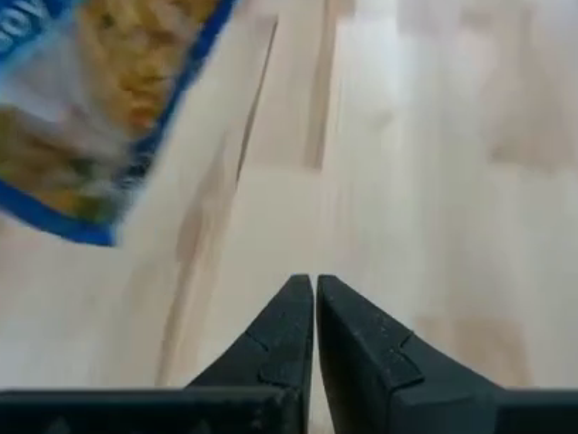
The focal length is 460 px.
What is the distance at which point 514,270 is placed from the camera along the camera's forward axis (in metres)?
0.20

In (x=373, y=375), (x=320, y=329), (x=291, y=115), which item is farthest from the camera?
(x=291, y=115)

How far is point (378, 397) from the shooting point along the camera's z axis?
0.203 ft

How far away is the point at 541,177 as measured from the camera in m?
0.24

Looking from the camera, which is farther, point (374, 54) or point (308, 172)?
point (374, 54)

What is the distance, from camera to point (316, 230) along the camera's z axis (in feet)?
0.73

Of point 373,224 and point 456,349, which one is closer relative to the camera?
point 456,349

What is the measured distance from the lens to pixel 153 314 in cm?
20.0

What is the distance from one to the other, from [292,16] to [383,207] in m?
0.19

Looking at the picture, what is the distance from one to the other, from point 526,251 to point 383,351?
17.0 centimetres

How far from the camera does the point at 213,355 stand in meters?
0.19

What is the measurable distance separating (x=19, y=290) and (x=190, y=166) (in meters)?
0.10

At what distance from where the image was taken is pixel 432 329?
0.624ft

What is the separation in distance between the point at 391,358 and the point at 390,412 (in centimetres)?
1.0

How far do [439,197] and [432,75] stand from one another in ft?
0.33

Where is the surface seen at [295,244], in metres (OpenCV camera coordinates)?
(0.003, 0.013, 0.218)

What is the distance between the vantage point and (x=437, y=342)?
187mm

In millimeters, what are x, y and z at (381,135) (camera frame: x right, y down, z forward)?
(52, -46, 260)

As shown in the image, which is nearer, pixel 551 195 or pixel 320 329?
pixel 320 329

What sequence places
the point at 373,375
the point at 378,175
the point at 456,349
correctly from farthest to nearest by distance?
the point at 378,175, the point at 456,349, the point at 373,375

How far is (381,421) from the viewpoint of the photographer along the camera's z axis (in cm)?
6.2

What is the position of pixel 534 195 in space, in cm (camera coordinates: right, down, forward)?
(12.1, -1.1, 23.0)

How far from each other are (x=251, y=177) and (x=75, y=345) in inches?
4.58
